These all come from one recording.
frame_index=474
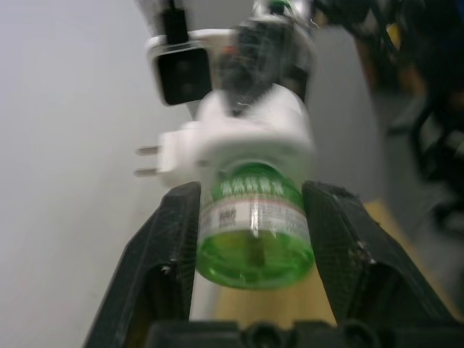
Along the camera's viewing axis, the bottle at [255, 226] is 80 mm out.
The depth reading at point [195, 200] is 85 mm.
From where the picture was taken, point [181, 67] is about 205 mm away.
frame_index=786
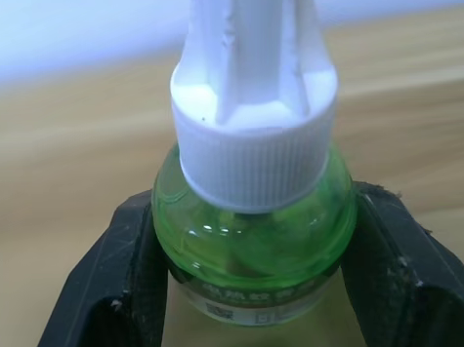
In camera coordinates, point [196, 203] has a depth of 68 mm.
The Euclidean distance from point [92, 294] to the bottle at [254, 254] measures 27 mm.
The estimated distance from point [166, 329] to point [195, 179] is 39 mm.
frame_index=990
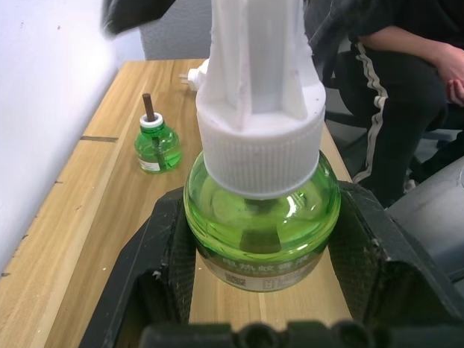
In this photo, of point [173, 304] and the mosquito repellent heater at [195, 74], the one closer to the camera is point [173, 304].
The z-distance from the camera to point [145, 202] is 262 mm.
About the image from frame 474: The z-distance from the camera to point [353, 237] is 66 mm.
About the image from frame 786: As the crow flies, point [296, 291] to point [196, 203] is 24 mm.
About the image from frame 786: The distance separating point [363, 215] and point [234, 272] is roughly 27 mm.
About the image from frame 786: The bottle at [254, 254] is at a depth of 67 mm.
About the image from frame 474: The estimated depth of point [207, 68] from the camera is 211 mm.
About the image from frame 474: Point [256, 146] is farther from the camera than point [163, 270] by 41 mm.
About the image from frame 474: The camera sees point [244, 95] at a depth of 115 mm.
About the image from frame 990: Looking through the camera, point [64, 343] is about 177 mm away.
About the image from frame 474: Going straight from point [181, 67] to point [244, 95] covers 108 mm.
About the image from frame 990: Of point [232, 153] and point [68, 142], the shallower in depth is point [232, 153].
